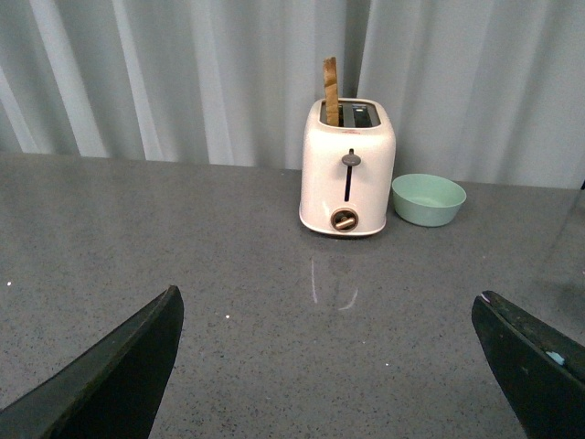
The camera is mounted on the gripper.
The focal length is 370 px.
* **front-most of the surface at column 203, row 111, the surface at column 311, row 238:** surface at column 311, row 238
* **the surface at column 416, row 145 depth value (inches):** 28.5
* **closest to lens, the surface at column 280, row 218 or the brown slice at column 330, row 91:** brown slice at column 330, row 91
